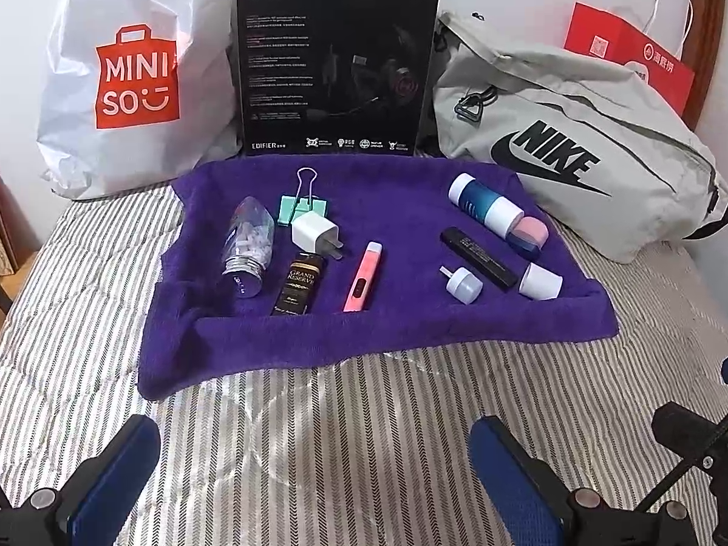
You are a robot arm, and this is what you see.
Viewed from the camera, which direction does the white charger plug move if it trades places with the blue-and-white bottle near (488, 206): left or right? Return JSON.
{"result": "right"}
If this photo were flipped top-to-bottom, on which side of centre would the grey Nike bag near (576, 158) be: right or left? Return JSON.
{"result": "right"}
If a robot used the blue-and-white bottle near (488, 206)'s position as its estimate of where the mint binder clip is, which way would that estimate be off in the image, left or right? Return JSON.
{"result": "right"}
